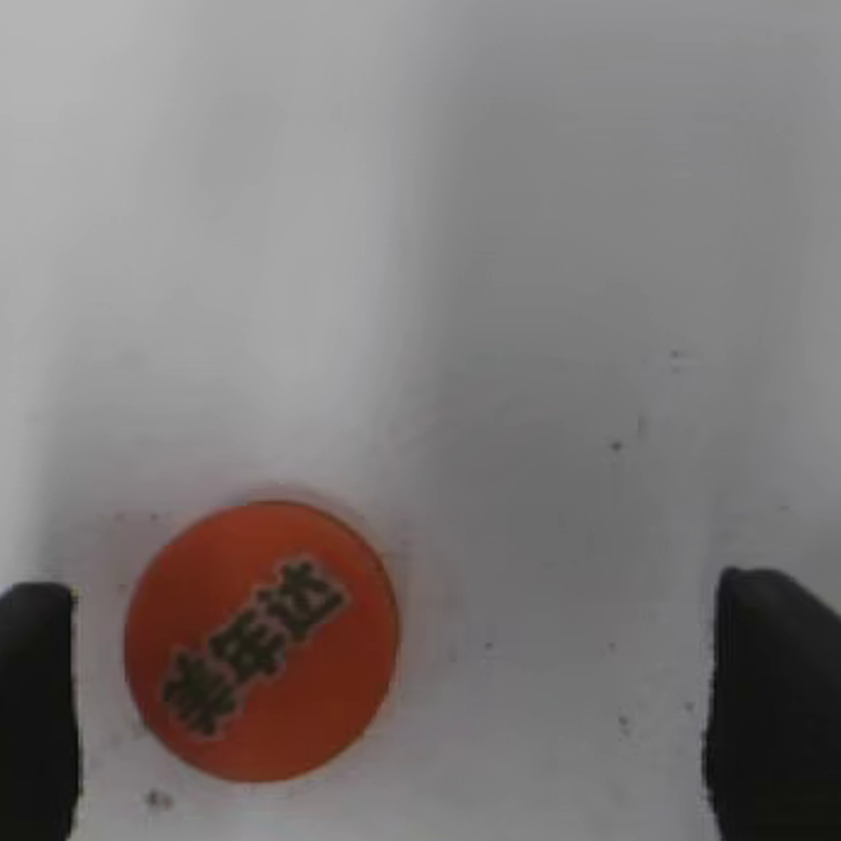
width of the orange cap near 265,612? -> 3.1 cm
